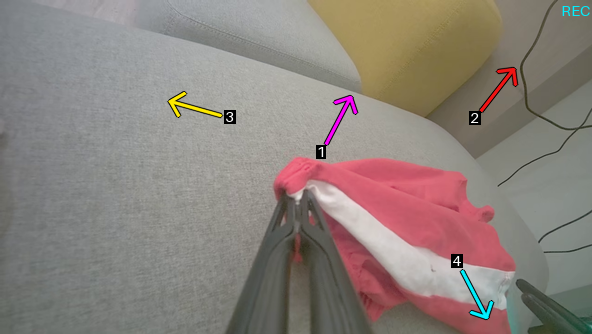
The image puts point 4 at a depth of twenty centimetres.
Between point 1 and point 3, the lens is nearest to point 3.
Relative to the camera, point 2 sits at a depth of sixty-four centimetres.
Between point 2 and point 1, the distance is sixty-three centimetres.
